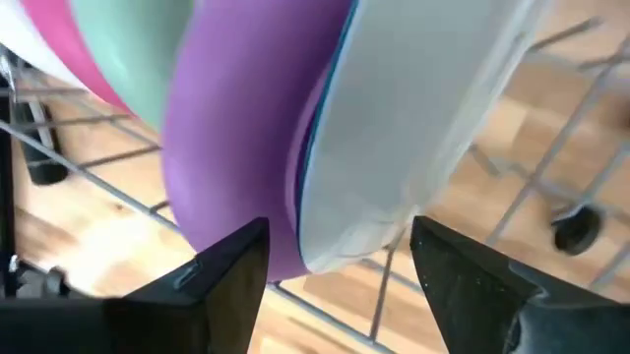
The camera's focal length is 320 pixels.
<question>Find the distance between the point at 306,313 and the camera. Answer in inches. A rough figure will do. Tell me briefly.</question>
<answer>Relative to the camera, the point at 306,313 sits at a depth of 15in.</answer>
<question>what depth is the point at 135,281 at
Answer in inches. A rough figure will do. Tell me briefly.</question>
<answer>The camera is separated from the point at 135,281 by 18in.</answer>
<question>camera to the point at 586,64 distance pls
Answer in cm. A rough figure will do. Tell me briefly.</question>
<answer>The distance from the camera to the point at 586,64 is 23cm.</answer>
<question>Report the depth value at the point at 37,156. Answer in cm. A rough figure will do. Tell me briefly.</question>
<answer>The distance between the lens and the point at 37,156 is 41cm.</answer>
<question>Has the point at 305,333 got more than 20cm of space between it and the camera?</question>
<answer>Yep.</answer>
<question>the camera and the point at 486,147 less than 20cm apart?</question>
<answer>Nope.</answer>
